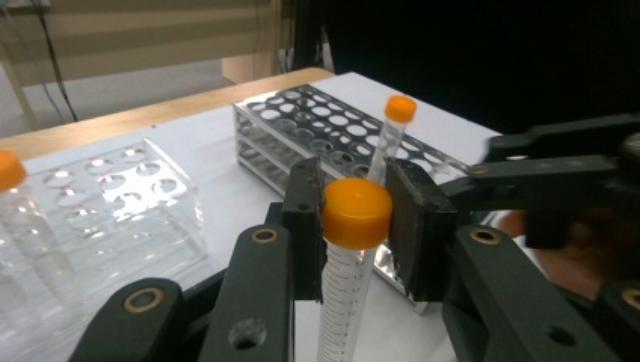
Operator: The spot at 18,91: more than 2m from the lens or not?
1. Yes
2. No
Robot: 2
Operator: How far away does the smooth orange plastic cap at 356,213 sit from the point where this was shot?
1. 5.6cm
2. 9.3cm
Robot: 2
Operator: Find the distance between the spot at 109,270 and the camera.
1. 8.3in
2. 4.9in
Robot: 1
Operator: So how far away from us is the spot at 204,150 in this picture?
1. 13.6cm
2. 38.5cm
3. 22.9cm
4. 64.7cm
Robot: 2
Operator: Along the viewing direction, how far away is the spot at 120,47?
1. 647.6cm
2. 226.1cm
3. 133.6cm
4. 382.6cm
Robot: 3
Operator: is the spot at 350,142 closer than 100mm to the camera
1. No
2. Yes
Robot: 1
